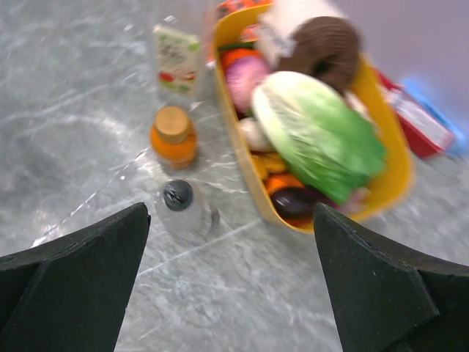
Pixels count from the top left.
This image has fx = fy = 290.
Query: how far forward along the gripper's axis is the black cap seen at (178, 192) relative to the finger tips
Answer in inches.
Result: 3.4
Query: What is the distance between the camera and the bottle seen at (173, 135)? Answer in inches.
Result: 13.1
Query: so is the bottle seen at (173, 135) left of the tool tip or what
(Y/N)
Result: Y
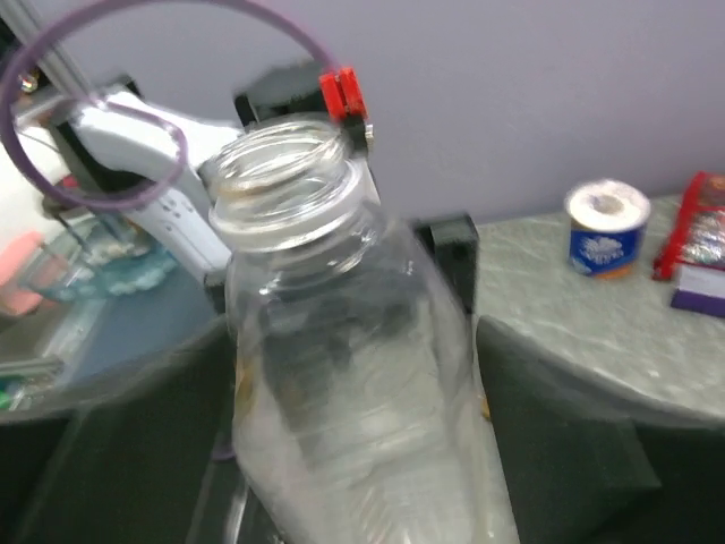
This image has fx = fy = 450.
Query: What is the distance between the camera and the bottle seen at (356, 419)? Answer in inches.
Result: 5.4
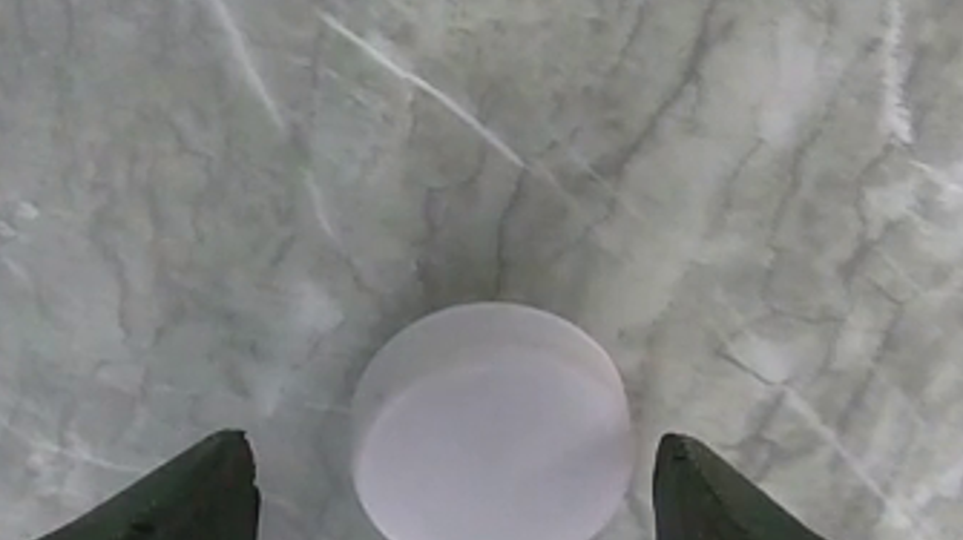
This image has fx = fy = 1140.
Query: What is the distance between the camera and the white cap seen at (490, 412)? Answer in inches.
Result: 5.6
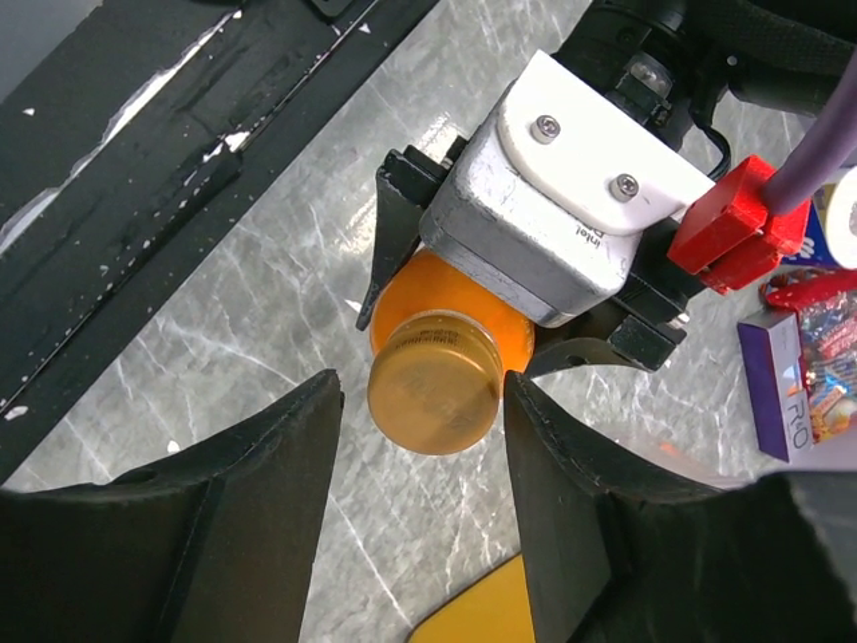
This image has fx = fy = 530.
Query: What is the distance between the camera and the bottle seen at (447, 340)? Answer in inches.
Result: 5.8
